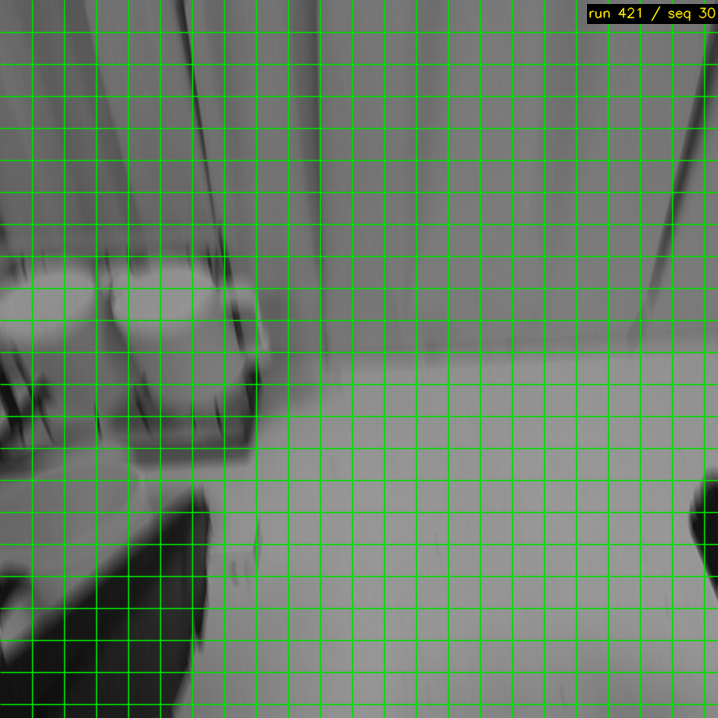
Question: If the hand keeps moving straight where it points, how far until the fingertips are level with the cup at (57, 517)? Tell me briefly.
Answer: 21.0 centimetres ahead.

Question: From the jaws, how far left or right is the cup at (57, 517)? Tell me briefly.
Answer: Something like 22.0 centimetres left.

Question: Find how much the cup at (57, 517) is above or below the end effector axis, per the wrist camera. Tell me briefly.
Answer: Offset is 21.0 centimetres down.

